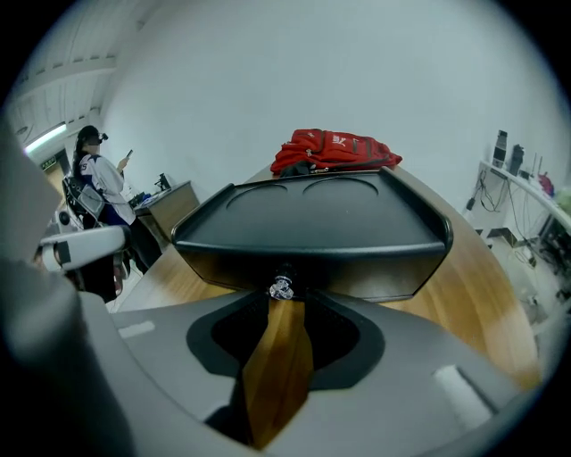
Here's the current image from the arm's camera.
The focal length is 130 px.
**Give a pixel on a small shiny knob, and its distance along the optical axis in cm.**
(x=283, y=288), 10 cm

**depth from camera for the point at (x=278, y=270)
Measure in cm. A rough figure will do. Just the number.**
10

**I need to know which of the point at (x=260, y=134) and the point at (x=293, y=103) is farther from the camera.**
point at (x=260, y=134)

